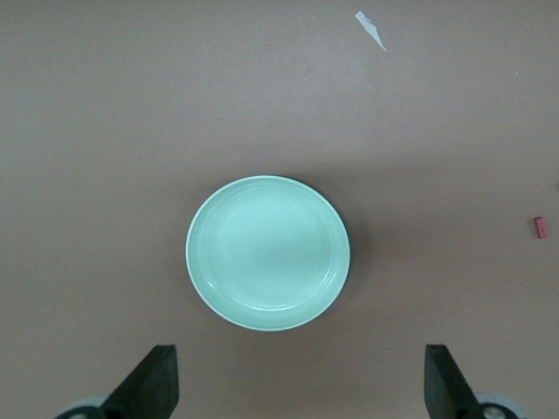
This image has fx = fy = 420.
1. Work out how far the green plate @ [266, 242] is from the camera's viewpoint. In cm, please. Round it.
52
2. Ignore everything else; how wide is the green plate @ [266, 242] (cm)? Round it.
20
